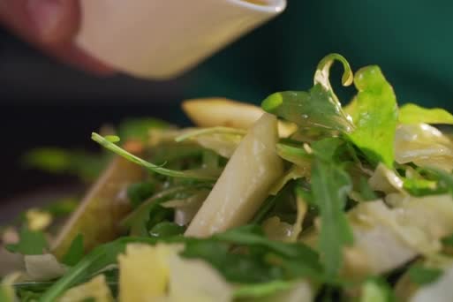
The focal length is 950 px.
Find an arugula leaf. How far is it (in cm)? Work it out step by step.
Pixel: (253, 255)
Opposite edges: (186, 246), (320, 268)
Apparent size = √((320 - 186)² + (268 - 246)²) = 136 px
True size ≈ 4.4 cm
Depth = focal length × true size / apparent size = 950 × 4.4 / 136 = 30.7 cm
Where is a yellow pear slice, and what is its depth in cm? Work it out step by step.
Pixel: (228, 114)
Opposite edges: (181, 106), (296, 126)
Apparent size = √((296 - 181)² + (126 - 106)²) = 117 px
True size ≈ 5.5 cm
Depth = focal length × true size / apparent size = 950 × 5.5 / 117 = 44.7 cm
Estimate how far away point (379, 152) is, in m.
0.341
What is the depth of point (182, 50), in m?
0.481
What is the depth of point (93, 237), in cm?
41.7
